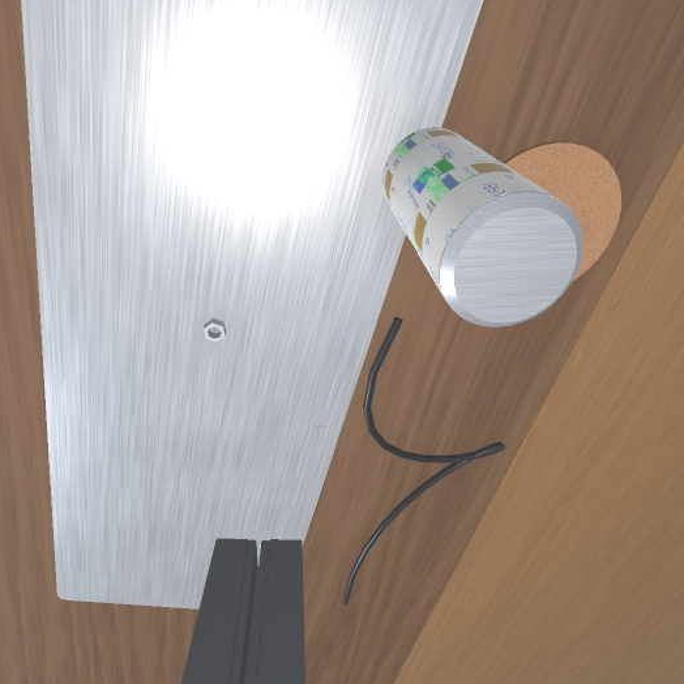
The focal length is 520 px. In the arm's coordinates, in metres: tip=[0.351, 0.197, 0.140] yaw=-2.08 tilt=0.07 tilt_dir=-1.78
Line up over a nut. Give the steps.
Nut: pixel (212, 334)
Going straight down, the gripper lands at: (271, 210)
Error right in the image ~ -0.041 m
Error up in the image ~ -0.082 m
Image right, in the arm's axes = (cos(yaw), sin(yaw)) = (cos(-2.08), sin(-2.08)) = (-0.487, -0.873)
Image up, in the arm's axes = (-sin(yaw), cos(yaw)) = (0.873, -0.487)
Move = error right * image right + error up * image up = -0.041 * (-0.487, -0.873) + (-0.082) * (0.873, -0.487) = (-0.052, 0.076) m
Target = tip + move = (0.351, 0.197) + (-0.052, 0.076) = (0.299, 0.273) m
Distance to move = sqrt((-0.052)**2 + 0.076**2) = 0.092 m
Lined up before moving (within 0.02 m)? 0.092 >= 0.02, so no
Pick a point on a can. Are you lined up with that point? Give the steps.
Can: pixel (482, 229)
Going straight down, the gripper lands at: (271, 210)
Error right in the image ~ 0.075 m
Error up in the image ~ 0.035 m, ignoring height (the point only appears below the landing spot because of the viewpoint)
Image right, in the arm's axes = (cos(yaw), sin(yaw)) = (cos(-2.08), sin(-2.08)) = (-0.487, -0.873)
Image up, in the arm's axes = (-sin(yaw), cos(yaw)) = (0.873, -0.487)
Move = error right * image right + error up * image up = 0.075 * (-0.487, -0.873) + 0.035 * (0.873, -0.487) = (-0.006, -0.083) m
Target = tip + move = (0.351, 0.197) + (-0.006, -0.083) = (0.345, 0.114) m
Distance to move = sqrt((-0.006)**2 + (-0.083)**2) = 0.083 m
Lined up (within 0.02 m)? 0.083 >= 0.02, so no
